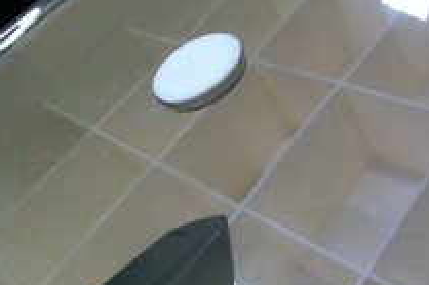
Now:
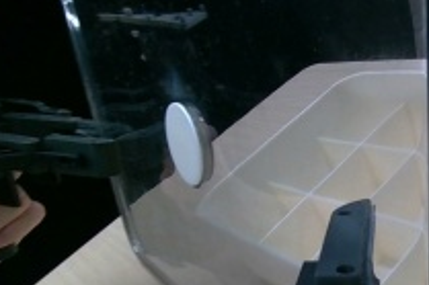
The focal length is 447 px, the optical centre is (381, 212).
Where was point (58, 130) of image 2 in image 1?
out of view
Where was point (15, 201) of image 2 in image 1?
out of view
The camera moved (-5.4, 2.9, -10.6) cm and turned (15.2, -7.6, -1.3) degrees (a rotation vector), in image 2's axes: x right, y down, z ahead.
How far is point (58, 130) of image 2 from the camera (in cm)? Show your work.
In image 1: out of view, so can't triangulate
Estimated depth ≈ 30.0 cm
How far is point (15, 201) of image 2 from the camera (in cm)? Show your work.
In image 1: out of view, so can't triangulate
Estimated depth ≈ 29.3 cm
